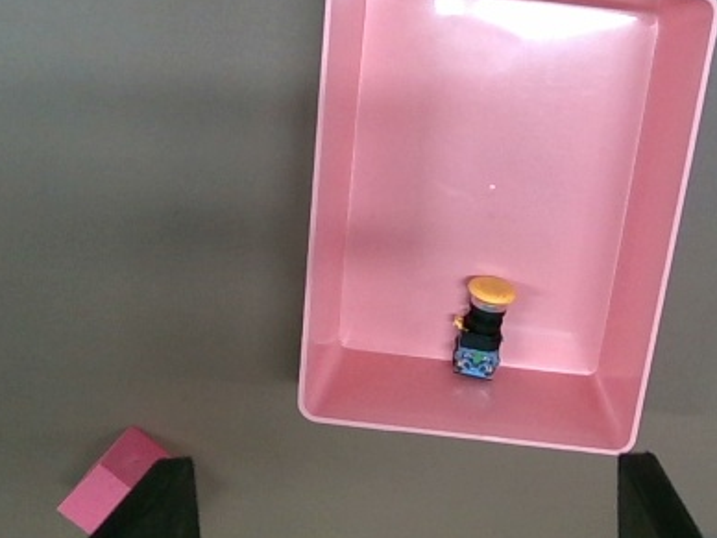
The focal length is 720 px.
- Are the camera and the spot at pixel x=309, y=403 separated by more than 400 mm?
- yes
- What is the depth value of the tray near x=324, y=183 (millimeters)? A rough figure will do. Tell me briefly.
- It's roughly 506 mm from the lens.
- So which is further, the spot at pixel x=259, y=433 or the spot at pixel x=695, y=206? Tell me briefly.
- Probably the spot at pixel x=259, y=433.
